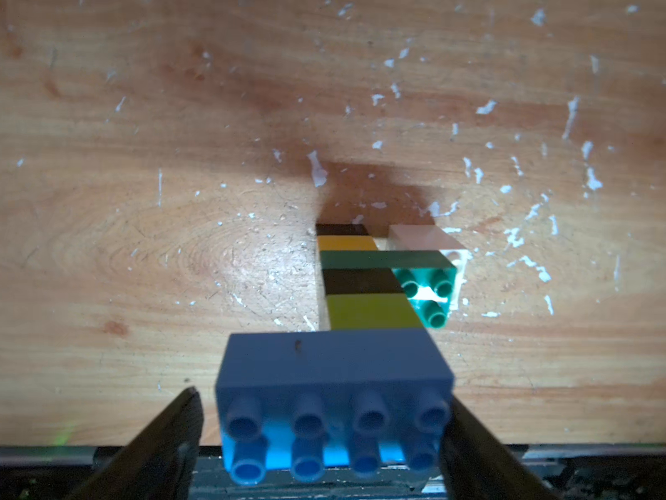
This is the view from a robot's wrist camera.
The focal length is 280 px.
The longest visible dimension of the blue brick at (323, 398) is 59mm.
